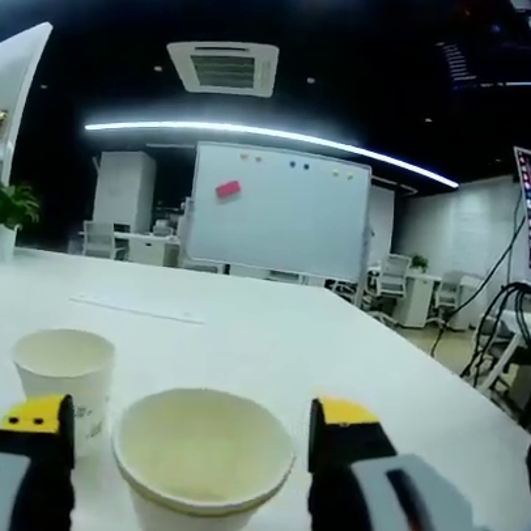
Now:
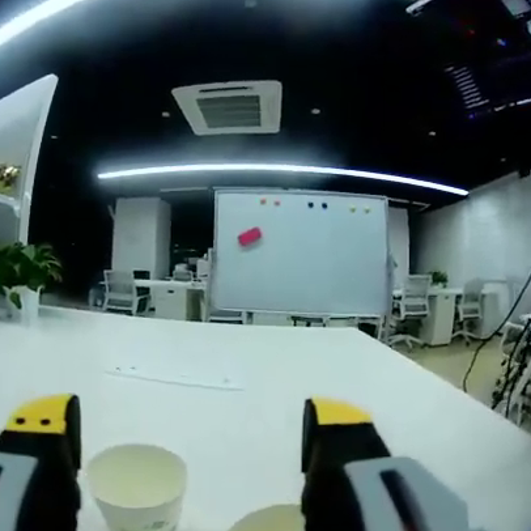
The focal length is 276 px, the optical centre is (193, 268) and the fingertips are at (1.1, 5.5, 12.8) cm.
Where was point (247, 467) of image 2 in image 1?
[197, 388]
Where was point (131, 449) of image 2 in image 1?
[67, 334]
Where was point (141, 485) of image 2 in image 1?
[67, 361]
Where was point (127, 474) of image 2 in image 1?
[56, 352]
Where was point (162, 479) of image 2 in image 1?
[89, 358]
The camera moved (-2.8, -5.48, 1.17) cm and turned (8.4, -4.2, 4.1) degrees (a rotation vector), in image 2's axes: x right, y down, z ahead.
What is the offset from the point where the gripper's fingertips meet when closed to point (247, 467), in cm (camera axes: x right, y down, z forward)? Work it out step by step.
In image 1: (197, 388)
Lens distortion: too large to triangulate
Estimated depth: about 24.8 cm
Right of the camera: about 6.1 cm
Down from the camera: about 22.5 cm
Offset = (right, down, depth) - fingertips = (6.1, 22.5, 24.8) - (1.1, 5.5, 12.8) = (5.0, 17.0, 12.0) cm
Would the fingertips close on that exact spot? no
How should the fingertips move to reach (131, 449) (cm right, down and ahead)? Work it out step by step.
In image 1: (67, 334)
Lens distortion: too large to triangulate
Estimated depth: about 17.5 cm
Right of the camera: about -4.8 cm
Down from the camera: about 13.9 cm
Offset = (right, down, depth) - fingertips = (-4.8, 13.9, 17.5) - (1.1, 5.5, 12.8) = (-5.9, 8.4, 4.7) cm
Would the fingertips close on that exact spot? no
